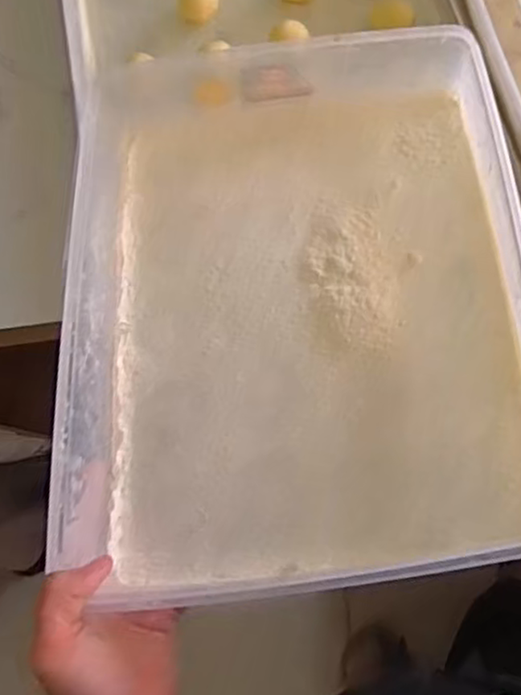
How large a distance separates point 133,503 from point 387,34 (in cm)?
36.4

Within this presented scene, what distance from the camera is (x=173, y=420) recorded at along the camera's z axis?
0.443 metres

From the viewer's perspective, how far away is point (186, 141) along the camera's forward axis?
50.6 cm

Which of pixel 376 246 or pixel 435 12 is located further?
pixel 435 12

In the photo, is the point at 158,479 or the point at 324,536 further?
the point at 158,479

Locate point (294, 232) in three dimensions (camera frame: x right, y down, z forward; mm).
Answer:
(26, -84, 459)

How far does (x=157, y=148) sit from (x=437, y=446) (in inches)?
12.26

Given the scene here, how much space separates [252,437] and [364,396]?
0.076 m

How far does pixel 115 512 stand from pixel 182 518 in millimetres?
42

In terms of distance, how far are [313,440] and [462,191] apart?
0.699 ft

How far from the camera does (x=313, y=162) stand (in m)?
0.483

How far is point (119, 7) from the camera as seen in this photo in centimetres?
71.4

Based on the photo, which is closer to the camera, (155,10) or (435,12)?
(435,12)

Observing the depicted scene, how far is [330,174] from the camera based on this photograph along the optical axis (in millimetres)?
476

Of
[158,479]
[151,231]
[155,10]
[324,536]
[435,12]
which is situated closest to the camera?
[324,536]

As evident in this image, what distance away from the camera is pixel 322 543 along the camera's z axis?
1.279ft

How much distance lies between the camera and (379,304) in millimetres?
423

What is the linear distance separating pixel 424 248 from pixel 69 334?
0.787 ft

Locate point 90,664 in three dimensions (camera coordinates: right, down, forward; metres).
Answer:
(-0.081, 0.154, 0.341)

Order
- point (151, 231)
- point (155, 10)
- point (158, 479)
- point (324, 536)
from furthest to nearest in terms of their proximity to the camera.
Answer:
point (155, 10) → point (151, 231) → point (158, 479) → point (324, 536)

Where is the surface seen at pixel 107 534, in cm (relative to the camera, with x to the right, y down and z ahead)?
(-9.0, 11.2, 41.5)

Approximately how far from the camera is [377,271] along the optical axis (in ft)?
1.424

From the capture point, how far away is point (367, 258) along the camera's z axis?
43.8cm
